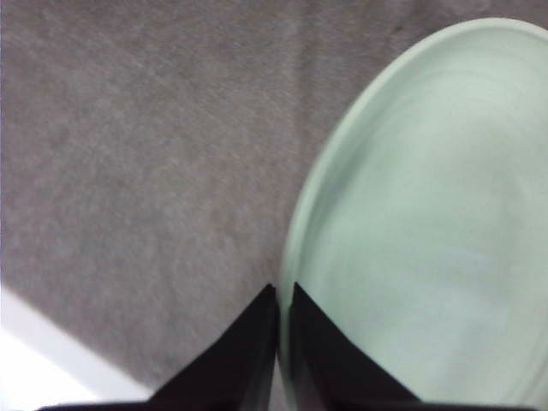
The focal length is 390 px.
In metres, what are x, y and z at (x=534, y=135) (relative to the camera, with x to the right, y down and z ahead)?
(0.116, -0.031, 0.178)

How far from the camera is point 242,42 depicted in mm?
228

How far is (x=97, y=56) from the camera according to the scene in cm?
22.7

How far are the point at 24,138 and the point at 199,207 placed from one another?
0.352 feet

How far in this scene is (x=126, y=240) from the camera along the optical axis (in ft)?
0.72

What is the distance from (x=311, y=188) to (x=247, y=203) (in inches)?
3.21

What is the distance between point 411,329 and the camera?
0.17 m

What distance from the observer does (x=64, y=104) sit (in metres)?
0.22

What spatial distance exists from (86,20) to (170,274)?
156 millimetres

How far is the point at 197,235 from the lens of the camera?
220 millimetres

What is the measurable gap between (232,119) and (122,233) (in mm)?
90

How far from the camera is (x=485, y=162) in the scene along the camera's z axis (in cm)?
17.3

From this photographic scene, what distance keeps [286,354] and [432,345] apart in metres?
0.10

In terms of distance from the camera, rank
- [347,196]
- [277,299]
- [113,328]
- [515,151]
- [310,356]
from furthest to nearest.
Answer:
1. [113,328]
2. [515,151]
3. [347,196]
4. [277,299]
5. [310,356]

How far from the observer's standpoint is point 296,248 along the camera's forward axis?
0.13 m

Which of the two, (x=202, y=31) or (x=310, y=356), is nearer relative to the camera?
(x=310, y=356)

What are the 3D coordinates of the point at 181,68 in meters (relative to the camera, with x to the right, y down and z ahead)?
(-0.059, -0.079, 0.227)

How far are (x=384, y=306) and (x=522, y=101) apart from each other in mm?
110

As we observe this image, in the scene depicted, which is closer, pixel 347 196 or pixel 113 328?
pixel 347 196

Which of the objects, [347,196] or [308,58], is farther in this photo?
[308,58]

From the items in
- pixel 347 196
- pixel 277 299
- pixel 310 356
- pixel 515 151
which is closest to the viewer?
pixel 310 356

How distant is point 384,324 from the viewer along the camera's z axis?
0.16 metres

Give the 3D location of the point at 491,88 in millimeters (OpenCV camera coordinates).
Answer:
(90, -49, 166)
